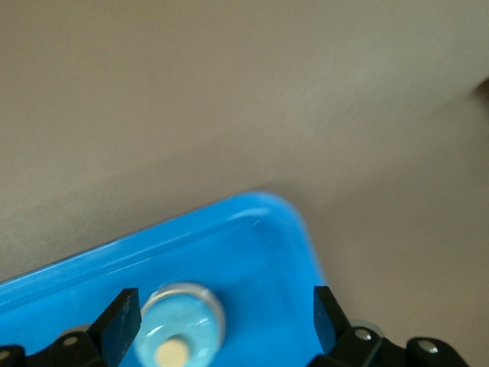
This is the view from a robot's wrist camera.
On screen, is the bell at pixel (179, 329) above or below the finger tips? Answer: The bell at pixel (179, 329) appears below the finger tips in the photo.
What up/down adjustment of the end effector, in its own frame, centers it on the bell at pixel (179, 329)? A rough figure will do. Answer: 2 inches down.
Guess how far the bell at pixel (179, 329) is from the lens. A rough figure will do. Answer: I'd say 8 inches.
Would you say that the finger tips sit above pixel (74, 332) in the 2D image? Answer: Yes.
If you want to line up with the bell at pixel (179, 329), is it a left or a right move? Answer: left
